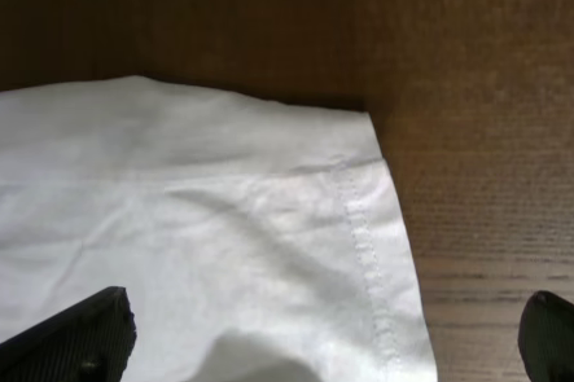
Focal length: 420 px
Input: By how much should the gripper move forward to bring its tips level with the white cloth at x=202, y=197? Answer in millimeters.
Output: About 79 mm
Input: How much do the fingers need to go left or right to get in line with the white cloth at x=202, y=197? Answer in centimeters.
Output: 5.2 cm left
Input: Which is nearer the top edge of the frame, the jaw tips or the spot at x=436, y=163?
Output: The spot at x=436, y=163
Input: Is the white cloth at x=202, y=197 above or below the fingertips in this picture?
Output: Above
